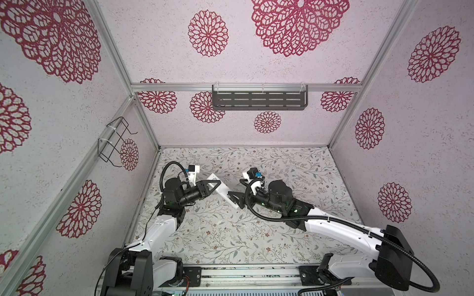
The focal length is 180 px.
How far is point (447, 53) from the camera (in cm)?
59.0
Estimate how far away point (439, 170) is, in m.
0.618
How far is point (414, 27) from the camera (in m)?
0.703
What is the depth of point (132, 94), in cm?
95.1
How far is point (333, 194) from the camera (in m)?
1.008
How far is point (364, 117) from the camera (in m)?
0.976
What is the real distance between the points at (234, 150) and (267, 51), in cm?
59.3
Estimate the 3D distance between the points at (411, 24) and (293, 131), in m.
0.664
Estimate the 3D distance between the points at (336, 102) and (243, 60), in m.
0.583
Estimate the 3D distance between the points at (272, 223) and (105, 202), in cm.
76.0
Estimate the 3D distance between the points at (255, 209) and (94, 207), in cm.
69.8
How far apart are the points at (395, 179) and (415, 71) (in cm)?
42.8
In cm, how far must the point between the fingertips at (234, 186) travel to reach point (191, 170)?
18.8
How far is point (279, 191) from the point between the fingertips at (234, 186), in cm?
21.7
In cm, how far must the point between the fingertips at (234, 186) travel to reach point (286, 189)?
23.0
